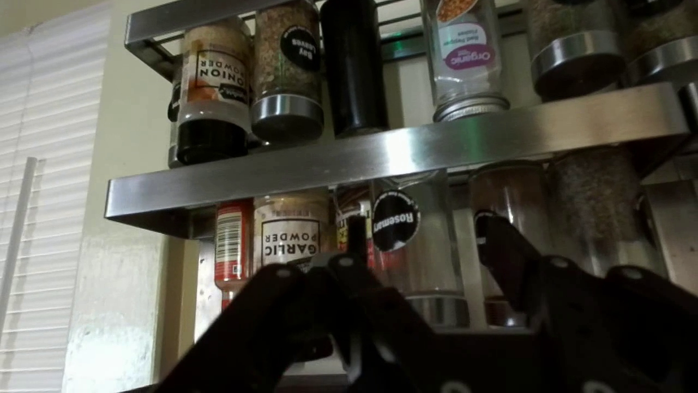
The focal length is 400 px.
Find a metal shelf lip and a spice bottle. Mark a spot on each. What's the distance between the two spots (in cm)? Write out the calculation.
Metal shelf lip: pixel (158, 201), depth ≈ 23.3 cm
Spice bottle: pixel (287, 108), depth ≈ 23.0 cm
Offset in the image plane ≈ 9.2 cm
Depth offset = 23.3 - 23.0 = 0.3 cm
Total distance = sqrt(offset in the image plane^2 + depth offset^2) = sqrt(9.2^2 + 0.3^2) = 9.2 cm
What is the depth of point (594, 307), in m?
0.096
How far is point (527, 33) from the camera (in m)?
0.232
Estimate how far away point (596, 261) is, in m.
0.208
